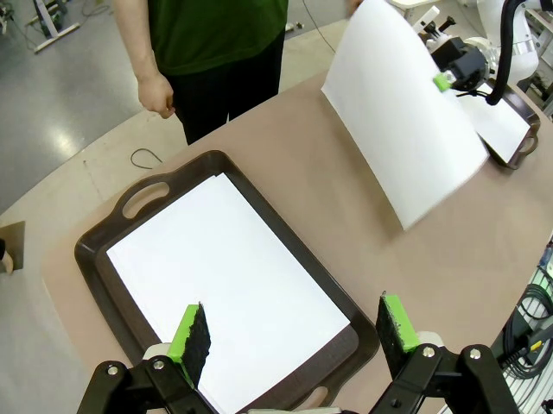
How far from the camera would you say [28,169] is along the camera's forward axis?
56.71 inches

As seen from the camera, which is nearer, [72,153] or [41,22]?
[72,153]

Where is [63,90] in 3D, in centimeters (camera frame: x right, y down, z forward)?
(-145.0, -82.2, 167.5)

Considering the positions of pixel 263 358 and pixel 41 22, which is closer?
pixel 263 358

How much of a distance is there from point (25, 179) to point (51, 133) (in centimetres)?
33.4

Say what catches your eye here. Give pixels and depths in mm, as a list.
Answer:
- white sheet (402, 116): 372 mm

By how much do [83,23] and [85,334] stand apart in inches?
110.59

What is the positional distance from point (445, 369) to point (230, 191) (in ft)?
1.376

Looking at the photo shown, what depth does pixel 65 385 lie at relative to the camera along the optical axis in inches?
40.33

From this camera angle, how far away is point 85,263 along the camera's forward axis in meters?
0.407

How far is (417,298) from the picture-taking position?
42.8 cm

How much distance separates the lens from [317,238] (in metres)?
0.461

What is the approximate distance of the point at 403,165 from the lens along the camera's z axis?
395 mm

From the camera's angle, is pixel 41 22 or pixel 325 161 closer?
pixel 325 161

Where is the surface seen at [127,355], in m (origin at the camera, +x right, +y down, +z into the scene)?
(-0.198, 0.194, 0.354)

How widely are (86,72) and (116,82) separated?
323 millimetres

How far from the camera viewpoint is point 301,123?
54.6cm

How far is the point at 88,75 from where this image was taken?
5.672ft
